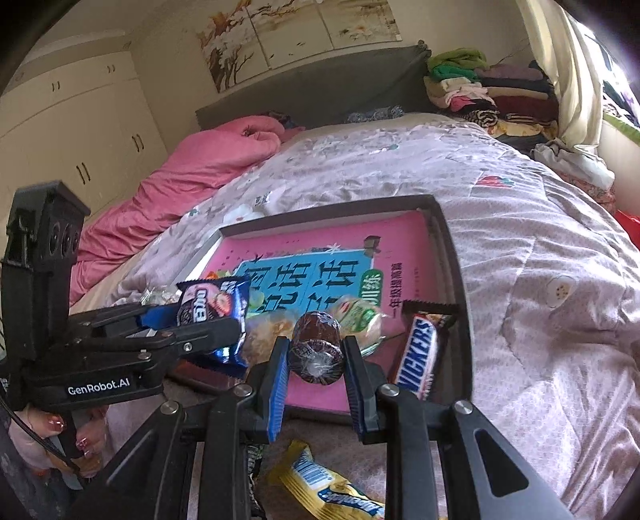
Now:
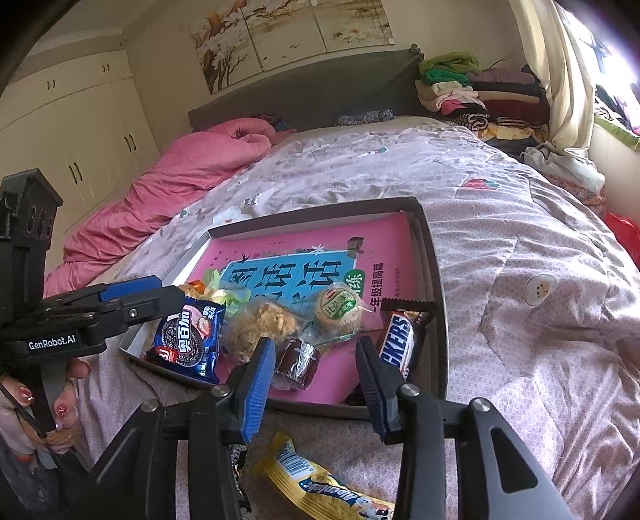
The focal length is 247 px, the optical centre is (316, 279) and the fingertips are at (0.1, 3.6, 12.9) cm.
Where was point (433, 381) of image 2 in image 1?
[456, 386]
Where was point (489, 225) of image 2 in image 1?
[506, 223]
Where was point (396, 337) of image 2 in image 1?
[419, 341]
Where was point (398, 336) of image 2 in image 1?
[421, 340]
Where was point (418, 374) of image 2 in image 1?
[442, 379]
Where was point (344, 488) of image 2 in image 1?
[365, 498]
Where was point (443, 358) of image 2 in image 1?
[467, 362]
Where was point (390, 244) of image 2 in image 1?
[408, 243]
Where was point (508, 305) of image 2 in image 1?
[529, 307]
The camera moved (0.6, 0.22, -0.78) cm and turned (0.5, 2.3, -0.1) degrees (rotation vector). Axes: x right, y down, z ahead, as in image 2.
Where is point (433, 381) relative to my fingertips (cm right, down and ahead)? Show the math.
Match in image 1: (456, 386)
Lens distortion: too large to triangulate
Estimated depth ≈ 12.2 cm
Right of the camera ≈ 6.7 cm
Down from the camera ≈ 5.9 cm
From the fingertips = (right, down, depth) - fingertips = (6.7, 5.9, 12.2) - (0.1, 3.6, 12.9) = (6.6, 2.3, -0.7) cm
Would closing now pinch that exact spot? no
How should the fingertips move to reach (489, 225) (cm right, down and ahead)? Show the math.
Match in image 1: (506, 223)
Lens distortion: too large to triangulate
Estimated depth ≈ 21.5 cm
Right of the camera ≈ 18.7 cm
Down from the camera ≈ -6.0 cm
From the fingertips = (right, down, depth) - fingertips = (18.7, -6.0, 21.5) - (0.1, 3.6, 12.9) = (18.6, -9.6, 8.6) cm
Would closing now pinch that exact spot? no
